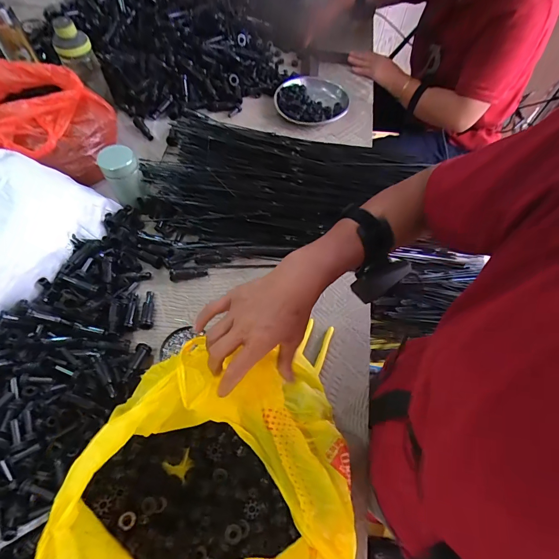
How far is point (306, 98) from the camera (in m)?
0.858
